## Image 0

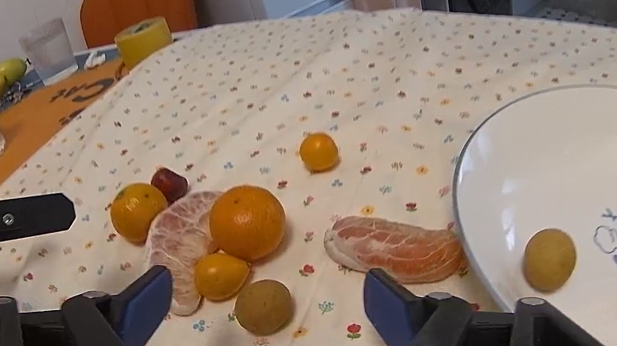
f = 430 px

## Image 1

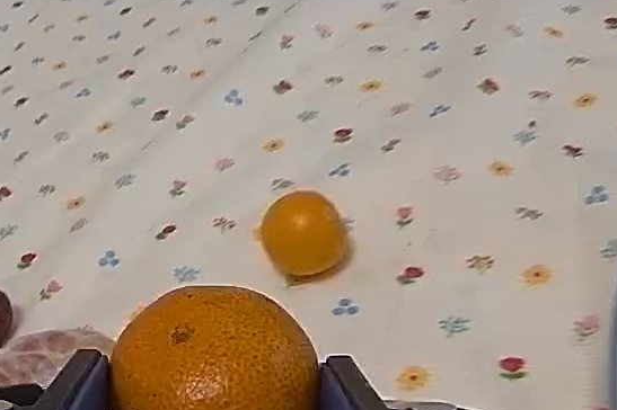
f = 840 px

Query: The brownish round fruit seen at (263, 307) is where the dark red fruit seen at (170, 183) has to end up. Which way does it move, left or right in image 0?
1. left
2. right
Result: 2
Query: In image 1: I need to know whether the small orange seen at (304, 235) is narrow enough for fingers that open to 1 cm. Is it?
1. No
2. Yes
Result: 1
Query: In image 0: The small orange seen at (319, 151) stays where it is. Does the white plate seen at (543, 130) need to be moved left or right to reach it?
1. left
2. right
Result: 1
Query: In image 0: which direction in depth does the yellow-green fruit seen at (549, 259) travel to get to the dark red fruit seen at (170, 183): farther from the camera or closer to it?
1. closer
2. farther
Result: 2
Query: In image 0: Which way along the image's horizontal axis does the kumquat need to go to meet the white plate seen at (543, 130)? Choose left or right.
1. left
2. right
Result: 2
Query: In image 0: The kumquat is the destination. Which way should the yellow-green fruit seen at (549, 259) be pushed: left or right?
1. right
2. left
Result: 2
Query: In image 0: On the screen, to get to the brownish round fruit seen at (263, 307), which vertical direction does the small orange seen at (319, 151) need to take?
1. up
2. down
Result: 2
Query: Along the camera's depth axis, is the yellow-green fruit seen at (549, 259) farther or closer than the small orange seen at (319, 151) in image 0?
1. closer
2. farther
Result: 1
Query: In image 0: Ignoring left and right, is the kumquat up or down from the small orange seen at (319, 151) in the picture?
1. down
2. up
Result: 1
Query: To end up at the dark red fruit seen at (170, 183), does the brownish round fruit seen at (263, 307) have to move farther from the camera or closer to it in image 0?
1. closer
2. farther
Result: 2
